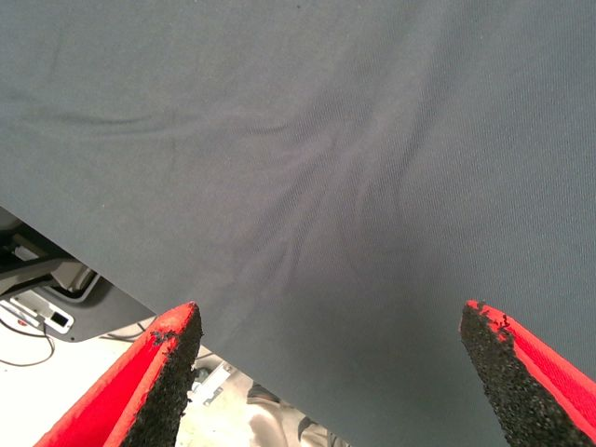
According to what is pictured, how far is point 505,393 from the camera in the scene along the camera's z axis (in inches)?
3.08

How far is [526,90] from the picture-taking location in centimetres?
18.0

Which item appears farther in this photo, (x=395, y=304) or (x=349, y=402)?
(x=349, y=402)

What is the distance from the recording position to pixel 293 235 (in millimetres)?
207

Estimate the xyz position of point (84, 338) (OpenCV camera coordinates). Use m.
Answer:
(-0.574, 0.287, 0.941)

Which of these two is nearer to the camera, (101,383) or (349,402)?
(101,383)

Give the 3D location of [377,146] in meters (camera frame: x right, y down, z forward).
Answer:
(0.041, -0.044, 0.191)

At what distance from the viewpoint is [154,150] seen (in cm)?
19.7

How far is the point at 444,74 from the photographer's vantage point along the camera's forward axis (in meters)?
0.180

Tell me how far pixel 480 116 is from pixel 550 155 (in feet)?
0.145

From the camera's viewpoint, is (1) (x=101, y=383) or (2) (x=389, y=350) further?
(2) (x=389, y=350)

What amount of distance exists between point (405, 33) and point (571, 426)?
0.570 feet

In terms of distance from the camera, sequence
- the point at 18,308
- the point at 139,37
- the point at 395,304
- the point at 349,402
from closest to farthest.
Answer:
the point at 139,37
the point at 395,304
the point at 349,402
the point at 18,308

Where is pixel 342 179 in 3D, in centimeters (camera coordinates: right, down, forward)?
(2.3, -2.8, 19.7)

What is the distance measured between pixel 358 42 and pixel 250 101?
0.061 metres

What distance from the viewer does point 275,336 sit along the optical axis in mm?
225

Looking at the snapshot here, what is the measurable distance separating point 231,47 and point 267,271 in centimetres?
12.2

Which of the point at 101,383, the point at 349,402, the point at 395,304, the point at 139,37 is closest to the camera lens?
the point at 101,383

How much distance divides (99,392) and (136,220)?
0.527 feet

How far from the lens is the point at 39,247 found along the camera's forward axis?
26.99 inches

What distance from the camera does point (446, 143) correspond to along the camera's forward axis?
0.189 metres

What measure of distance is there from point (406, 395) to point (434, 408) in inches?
0.83

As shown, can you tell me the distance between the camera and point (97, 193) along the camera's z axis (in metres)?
0.205
